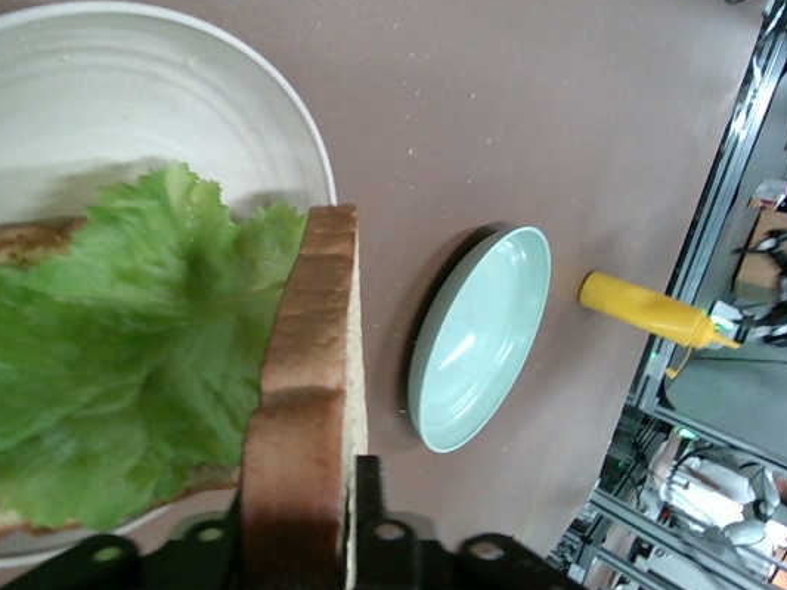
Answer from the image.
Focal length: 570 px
forward gap from the jaw tips along the tool axis to the plate at (486, 310) (cm) ... 34
wrist-cam vertical offset from the tool axis to the bread at (306, 434) (cm; positive means up) ... 4
left or right from the gripper to the plate at (486, 310) ... right
